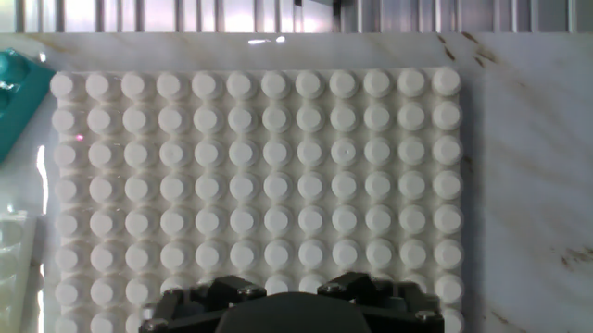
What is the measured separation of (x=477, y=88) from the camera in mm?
432

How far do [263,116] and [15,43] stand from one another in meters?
0.27

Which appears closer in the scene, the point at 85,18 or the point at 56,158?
the point at 56,158

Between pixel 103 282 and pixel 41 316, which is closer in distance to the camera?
pixel 103 282

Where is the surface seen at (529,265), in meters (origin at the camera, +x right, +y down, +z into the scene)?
(0.237, 0.106, 0.434)

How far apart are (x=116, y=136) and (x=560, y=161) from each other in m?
0.44

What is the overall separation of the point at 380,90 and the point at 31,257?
381mm

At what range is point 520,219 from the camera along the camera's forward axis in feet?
1.42

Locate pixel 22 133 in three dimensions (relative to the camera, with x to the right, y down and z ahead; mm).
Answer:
(-276, -29, 420)

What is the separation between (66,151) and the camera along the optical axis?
0.38m

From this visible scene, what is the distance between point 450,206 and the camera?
38.9 cm

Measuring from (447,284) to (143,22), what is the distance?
1.286 feet

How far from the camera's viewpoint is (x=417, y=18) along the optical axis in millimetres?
432

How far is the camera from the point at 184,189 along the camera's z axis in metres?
0.39

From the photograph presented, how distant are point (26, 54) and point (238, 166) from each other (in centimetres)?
24.5

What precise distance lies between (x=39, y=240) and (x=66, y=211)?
0.220ft

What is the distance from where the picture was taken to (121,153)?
390 millimetres

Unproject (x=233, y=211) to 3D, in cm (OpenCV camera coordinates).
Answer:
(-6.1, 4.6, 39.2)

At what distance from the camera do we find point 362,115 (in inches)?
15.44

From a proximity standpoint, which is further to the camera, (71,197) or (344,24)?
(344,24)

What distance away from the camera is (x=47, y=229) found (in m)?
0.42
